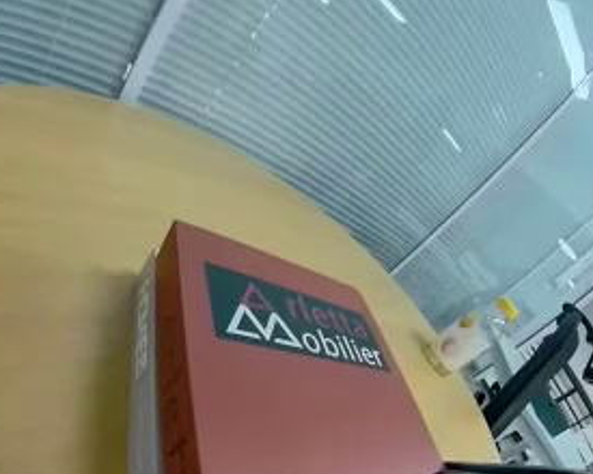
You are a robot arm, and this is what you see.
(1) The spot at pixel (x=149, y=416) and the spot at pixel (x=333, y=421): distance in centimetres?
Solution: 9
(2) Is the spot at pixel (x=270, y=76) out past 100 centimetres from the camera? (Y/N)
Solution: N
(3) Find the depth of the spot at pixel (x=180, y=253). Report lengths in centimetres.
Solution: 17
